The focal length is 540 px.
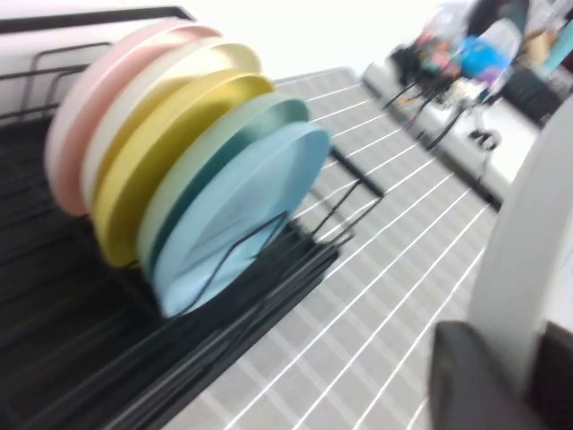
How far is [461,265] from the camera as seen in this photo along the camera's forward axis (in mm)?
711

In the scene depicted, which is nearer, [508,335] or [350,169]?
[508,335]

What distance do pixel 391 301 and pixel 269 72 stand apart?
0.381m

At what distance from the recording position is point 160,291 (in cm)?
36.8

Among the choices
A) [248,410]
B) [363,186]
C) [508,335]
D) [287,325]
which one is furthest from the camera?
[363,186]

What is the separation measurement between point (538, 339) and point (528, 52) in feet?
5.449

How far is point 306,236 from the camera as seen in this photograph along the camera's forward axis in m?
0.559

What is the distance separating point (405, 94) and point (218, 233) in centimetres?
79.4

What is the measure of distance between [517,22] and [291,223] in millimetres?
1118

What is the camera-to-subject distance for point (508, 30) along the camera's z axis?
1.210 metres

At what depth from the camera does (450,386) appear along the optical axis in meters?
0.084

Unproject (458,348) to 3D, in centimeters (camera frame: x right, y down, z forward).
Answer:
(3.1, 2.2, 9.5)

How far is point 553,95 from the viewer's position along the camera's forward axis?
1.328m

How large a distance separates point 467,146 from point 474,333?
99.0 centimetres

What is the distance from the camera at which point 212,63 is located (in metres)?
0.390

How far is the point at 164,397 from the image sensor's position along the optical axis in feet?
1.197

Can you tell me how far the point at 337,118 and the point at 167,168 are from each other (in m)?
0.513

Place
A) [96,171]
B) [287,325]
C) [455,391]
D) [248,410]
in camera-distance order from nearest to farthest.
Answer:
1. [455,391]
2. [96,171]
3. [248,410]
4. [287,325]

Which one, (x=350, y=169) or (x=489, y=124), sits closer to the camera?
(x=350, y=169)

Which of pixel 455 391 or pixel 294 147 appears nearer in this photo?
pixel 455 391

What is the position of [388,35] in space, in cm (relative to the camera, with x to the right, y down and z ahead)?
(19.8, -35.4, 103.0)

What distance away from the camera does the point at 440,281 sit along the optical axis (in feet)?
2.181

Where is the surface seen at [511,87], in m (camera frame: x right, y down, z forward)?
(0.532, -0.315, 1.271)
